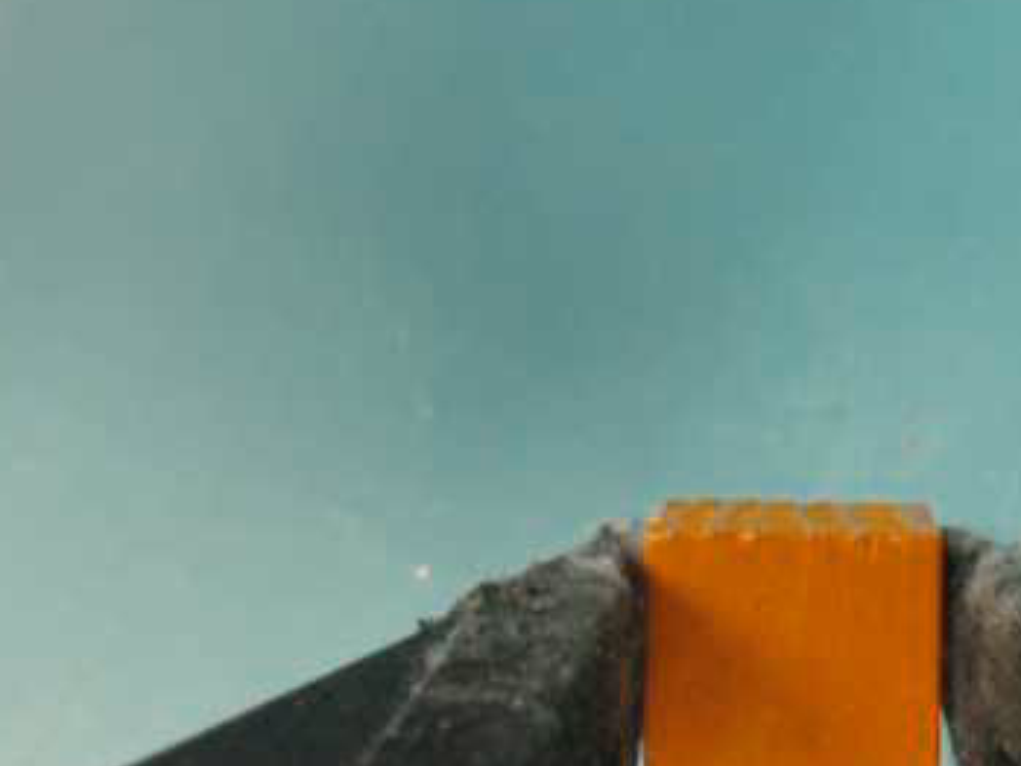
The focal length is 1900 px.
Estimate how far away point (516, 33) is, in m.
0.237
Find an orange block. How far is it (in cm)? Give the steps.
Location: (794, 615)
Endpoints: (648, 665), (938, 670)
Size in pixels = sqrt((938 - 648)**2 + (670 - 665)**2) = 290 px
Physical size ~ 2.2 cm
Depth = focal length * physical size / size in pixels = 1900 * 2.2 / 290 = 14.4 cm
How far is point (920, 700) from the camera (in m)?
0.142
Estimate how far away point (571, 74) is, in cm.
23.7
